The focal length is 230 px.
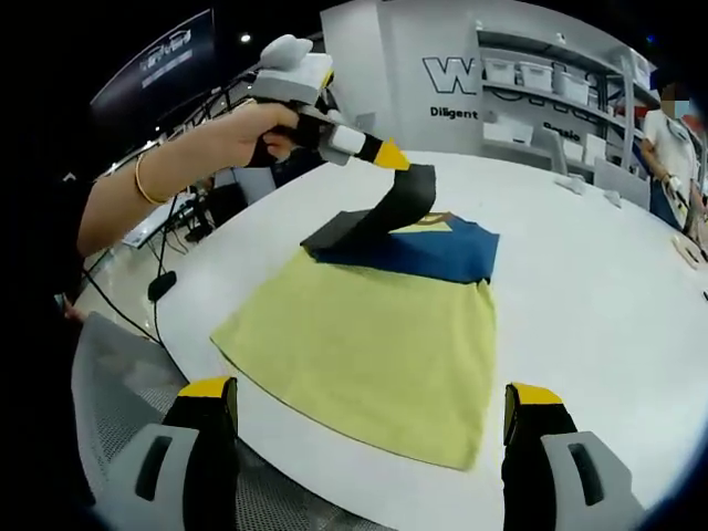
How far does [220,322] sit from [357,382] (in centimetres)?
24.0

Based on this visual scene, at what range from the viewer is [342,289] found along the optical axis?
0.331 m

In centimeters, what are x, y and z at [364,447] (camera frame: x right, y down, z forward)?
(-0.2, 15.5, 17.1)

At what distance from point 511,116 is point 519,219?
2310mm

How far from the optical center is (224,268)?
1.414 ft

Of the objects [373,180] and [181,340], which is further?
[373,180]

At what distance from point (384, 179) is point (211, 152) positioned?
606 mm

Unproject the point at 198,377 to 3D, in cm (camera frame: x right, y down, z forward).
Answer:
(-23.0, 13.8, 23.6)

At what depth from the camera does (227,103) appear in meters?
3.151

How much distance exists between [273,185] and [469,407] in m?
2.312

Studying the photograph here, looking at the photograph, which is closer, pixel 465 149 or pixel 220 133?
pixel 220 133

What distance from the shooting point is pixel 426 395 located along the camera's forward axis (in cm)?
20.2

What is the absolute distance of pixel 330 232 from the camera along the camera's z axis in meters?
0.456

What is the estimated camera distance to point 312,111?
0.161 m

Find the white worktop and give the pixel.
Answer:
[597, 288]

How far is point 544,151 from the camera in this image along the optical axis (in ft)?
4.342

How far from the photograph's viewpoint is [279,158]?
199 mm

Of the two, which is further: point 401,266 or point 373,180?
point 373,180
